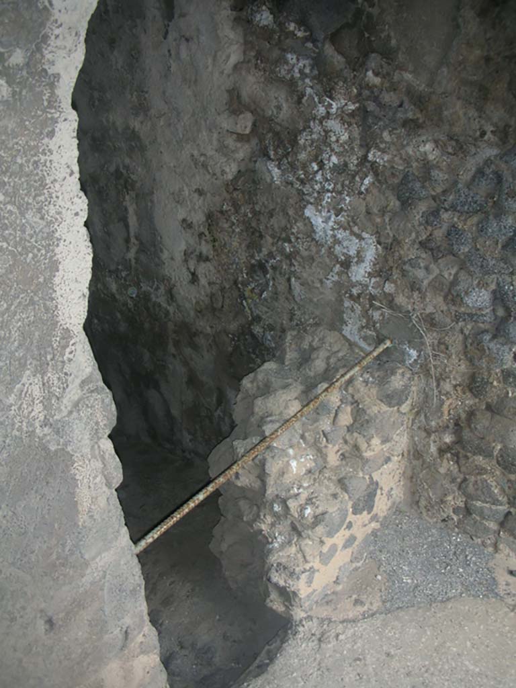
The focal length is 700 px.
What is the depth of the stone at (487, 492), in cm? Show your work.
Edges: (460, 488), (506, 496)
Actual size ≈ 13.4 cm
Size in pixels = √((506 − 460)² + (496 − 488)²) = 47 px
Distance from the camera = focal length × actual size / size in pixels = 700 × 13.4 / 47 = 199.6 cm
